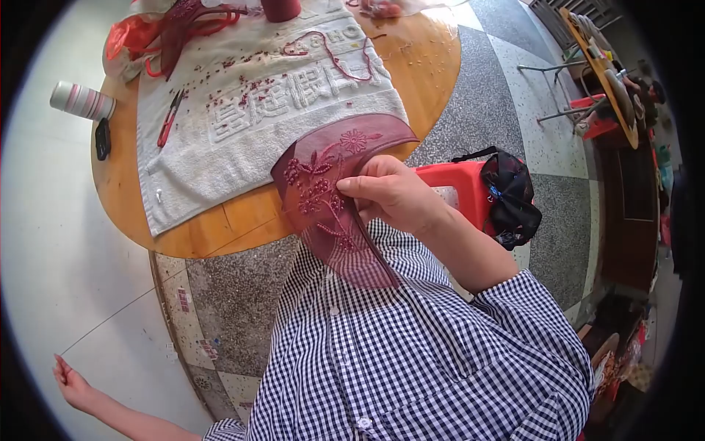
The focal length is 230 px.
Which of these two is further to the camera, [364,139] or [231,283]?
[231,283]

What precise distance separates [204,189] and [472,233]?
342 mm

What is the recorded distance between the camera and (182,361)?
0.971m

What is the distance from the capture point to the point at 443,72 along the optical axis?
275mm

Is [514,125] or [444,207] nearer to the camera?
[444,207]

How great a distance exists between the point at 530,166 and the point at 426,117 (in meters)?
1.279

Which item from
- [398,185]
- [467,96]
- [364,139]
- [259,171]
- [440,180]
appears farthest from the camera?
[467,96]

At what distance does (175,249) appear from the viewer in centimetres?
27.9

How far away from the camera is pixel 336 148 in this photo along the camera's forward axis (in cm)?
22.3

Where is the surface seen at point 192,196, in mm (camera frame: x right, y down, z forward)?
(-213, -36, 266)

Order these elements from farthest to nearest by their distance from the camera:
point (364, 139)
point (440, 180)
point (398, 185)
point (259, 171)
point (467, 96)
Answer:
point (467, 96) → point (440, 180) → point (259, 171) → point (364, 139) → point (398, 185)

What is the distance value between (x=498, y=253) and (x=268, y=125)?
342 millimetres

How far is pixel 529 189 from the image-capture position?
1.509 ft

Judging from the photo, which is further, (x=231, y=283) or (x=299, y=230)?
(x=231, y=283)

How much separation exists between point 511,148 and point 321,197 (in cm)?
131.7

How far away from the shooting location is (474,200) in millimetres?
563

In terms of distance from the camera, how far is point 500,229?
505mm

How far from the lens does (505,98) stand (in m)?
0.985

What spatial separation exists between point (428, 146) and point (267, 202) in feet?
3.082

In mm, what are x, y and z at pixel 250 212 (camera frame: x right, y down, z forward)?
(-123, -13, 279)

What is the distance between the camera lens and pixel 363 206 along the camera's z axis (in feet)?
0.808

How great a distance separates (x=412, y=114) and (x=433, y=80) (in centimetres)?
7.8

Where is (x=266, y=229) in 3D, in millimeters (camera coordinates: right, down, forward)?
(-101, 10, 282)
